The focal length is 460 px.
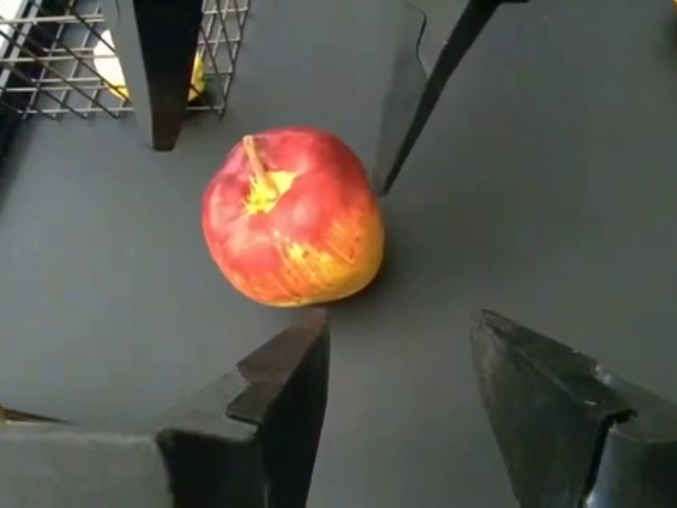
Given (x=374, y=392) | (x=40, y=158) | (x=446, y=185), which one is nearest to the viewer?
(x=374, y=392)

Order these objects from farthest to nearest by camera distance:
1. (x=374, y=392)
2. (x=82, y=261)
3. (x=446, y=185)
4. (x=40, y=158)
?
1. (x=40, y=158)
2. (x=82, y=261)
3. (x=446, y=185)
4. (x=374, y=392)

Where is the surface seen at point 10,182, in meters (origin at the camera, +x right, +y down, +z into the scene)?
(-0.226, -0.049, 0.324)

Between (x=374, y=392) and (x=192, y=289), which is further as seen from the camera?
(x=192, y=289)

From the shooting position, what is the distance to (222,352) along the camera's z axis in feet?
0.81

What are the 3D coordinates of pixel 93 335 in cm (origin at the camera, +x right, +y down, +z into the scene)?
(-14.0, 4.6, 26.6)

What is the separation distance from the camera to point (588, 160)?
9.41 inches

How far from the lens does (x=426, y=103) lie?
0.12 m

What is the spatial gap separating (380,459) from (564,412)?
0.16 meters

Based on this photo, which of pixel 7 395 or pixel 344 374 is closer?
pixel 344 374

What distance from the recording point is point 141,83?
149 mm

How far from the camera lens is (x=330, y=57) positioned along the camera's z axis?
0.30 m

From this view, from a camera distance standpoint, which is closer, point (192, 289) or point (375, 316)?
point (375, 316)

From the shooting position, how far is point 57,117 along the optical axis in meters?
0.34

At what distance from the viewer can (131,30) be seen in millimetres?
142

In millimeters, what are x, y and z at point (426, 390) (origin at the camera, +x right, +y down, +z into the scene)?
(42, 65, 215)

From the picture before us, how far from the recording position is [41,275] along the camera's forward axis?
29.0cm

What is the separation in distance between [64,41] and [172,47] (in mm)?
276

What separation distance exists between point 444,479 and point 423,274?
0.318 feet

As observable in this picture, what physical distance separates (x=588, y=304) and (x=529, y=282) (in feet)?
0.09

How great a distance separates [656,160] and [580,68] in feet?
0.23

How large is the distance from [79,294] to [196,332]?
0.08 m

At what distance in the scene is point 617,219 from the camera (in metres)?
0.23
